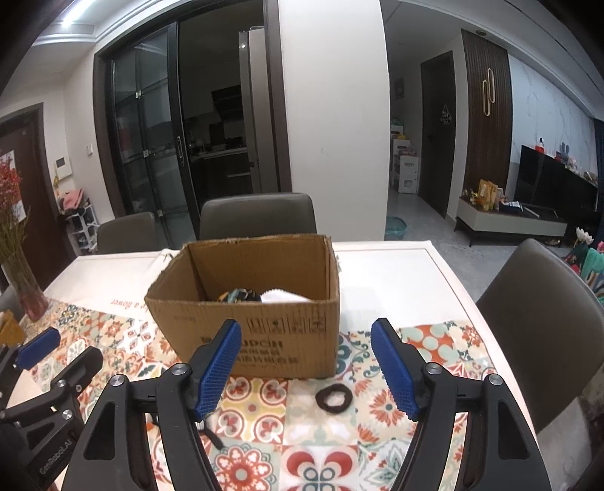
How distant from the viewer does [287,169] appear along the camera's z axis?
130.3cm

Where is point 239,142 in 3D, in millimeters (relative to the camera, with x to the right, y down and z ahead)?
(-1027, -1828, 3201)

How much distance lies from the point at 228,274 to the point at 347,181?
44.55 inches

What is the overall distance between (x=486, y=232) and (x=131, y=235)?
2712mm

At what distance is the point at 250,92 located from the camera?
123.4 cm

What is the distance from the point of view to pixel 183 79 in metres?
2.417

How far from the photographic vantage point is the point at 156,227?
697 millimetres

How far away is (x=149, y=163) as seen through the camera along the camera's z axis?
136.5 centimetres

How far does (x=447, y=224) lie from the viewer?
2328mm

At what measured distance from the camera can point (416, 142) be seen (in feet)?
9.642

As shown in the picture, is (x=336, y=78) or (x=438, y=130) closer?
(x=336, y=78)

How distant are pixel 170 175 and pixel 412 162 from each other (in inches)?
123.74

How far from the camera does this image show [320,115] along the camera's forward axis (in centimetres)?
111.5

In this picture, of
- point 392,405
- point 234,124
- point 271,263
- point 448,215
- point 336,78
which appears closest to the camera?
point 392,405

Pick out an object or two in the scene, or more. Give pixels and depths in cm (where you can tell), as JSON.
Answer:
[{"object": "dark multicoloured patterned fabric", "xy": [238, 295], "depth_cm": 28.7}, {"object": "white cloth", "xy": [283, 297]}]

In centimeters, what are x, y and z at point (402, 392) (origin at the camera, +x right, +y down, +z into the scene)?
(3.6, 4.9, 7.1)

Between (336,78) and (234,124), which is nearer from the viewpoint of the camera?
(336,78)

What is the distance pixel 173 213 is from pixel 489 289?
6.463ft
